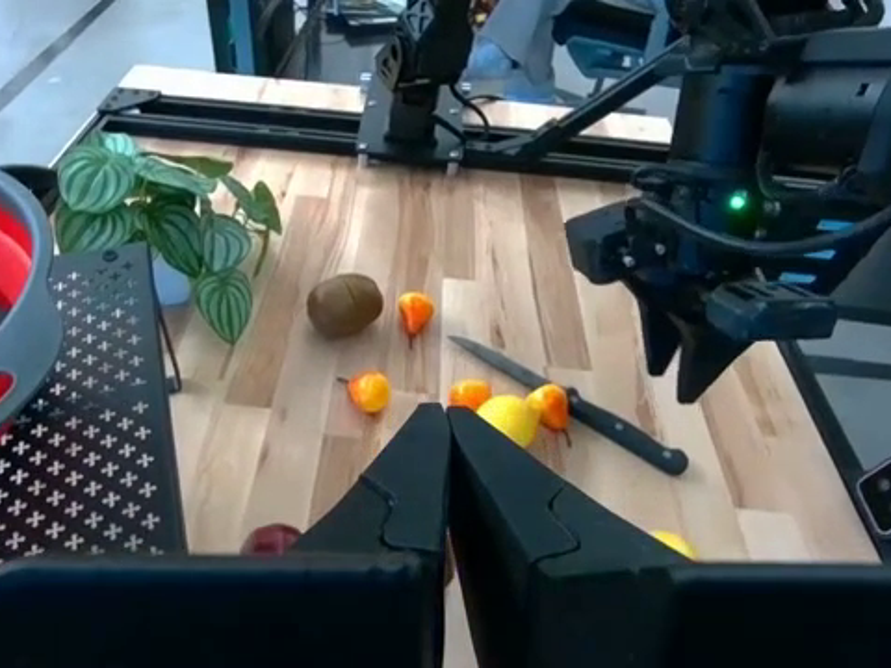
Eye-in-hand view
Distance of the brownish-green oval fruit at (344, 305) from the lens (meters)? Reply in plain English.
The depth of the brownish-green oval fruit at (344, 305) is 0.505 m.
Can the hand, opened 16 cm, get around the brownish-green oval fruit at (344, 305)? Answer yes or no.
Yes.
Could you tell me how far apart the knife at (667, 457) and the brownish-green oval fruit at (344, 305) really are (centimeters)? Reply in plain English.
The knife at (667, 457) and the brownish-green oval fruit at (344, 305) are 28.1 cm apart.
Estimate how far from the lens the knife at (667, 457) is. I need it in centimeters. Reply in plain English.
In this image, the depth of the knife at (667, 457) is roughly 45.6 cm.
